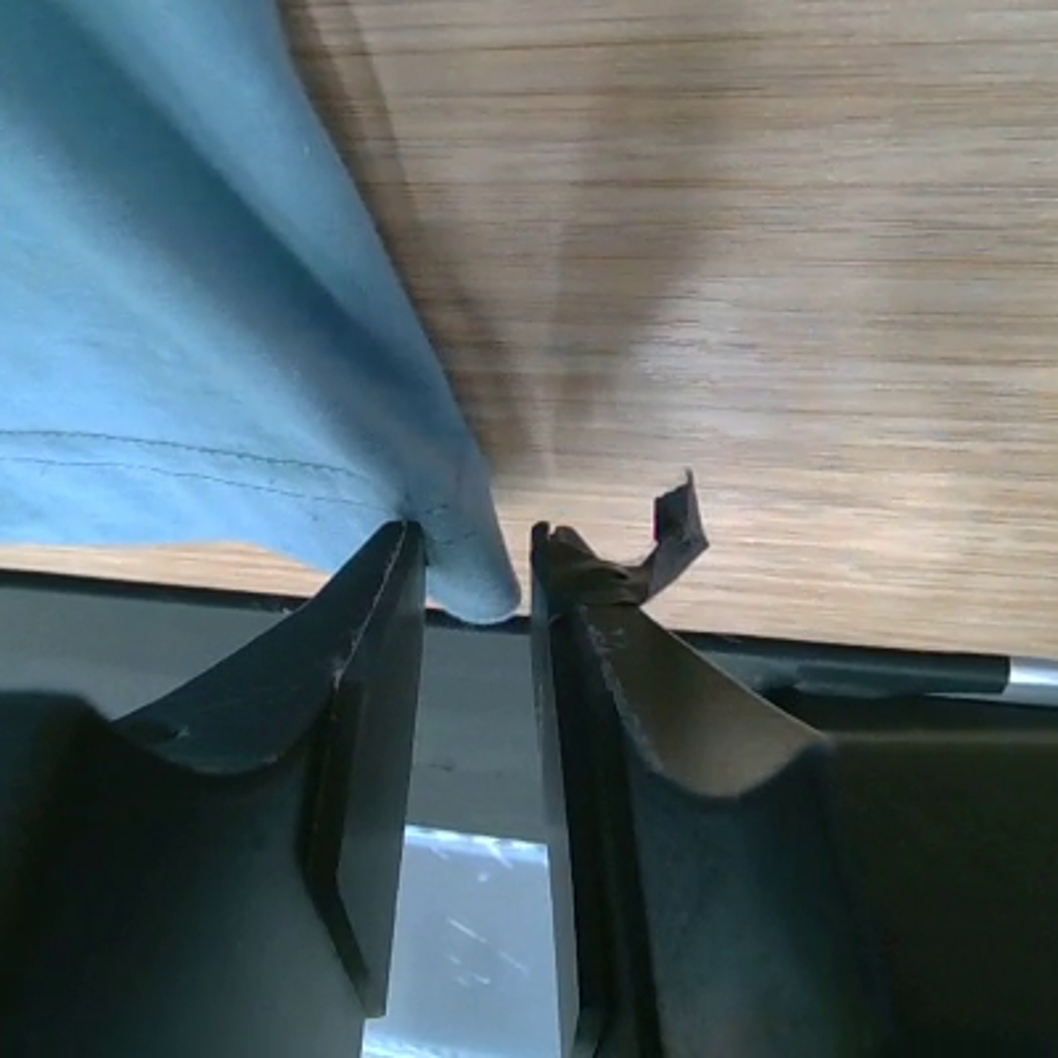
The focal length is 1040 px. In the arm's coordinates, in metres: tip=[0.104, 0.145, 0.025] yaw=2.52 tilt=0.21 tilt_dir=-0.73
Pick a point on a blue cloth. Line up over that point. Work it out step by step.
Blue cloth: pixel (17, 263)
Going straight down, the gripper lands at: (489, 490)
Offset right in the image ≈ -0.065 m
Offset up in the image ≈ 0.034 m
Image right, in the arm's axes = (cos(yaw), sin(yaw)) = (cos(2.52), sin(2.52)) = (-0.813, 0.582)
Image up, in the arm's axes = (-sin(yaw), cos(yaw)) = (-0.582, -0.813)
Move = offset right · image right + offset up · image up = -0.065 · (-0.813, 0.582) + 0.034 · (-0.582, -0.813) = (0.033, -0.065) m
Goal = tip + move = (0.104, 0.145) + (0.033, -0.065) = (0.137, 0.080) m
Distance to move = √(0.033² + (-0.065)²) = 0.073 m
Lined up before the move (within 0.02 m)? 0.073 ≥ 0.02, so no
